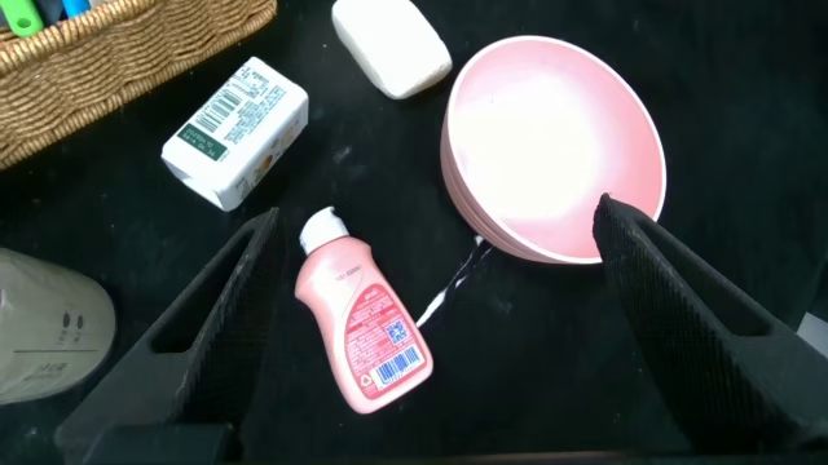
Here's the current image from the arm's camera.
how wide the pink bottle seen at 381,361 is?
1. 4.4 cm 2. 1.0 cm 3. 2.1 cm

1

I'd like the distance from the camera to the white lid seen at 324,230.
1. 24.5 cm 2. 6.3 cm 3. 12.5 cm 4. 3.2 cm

1

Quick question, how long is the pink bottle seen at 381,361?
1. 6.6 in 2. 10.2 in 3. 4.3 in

3

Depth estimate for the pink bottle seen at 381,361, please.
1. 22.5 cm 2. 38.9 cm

1

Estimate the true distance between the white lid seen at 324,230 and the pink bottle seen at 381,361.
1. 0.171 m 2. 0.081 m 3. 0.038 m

2

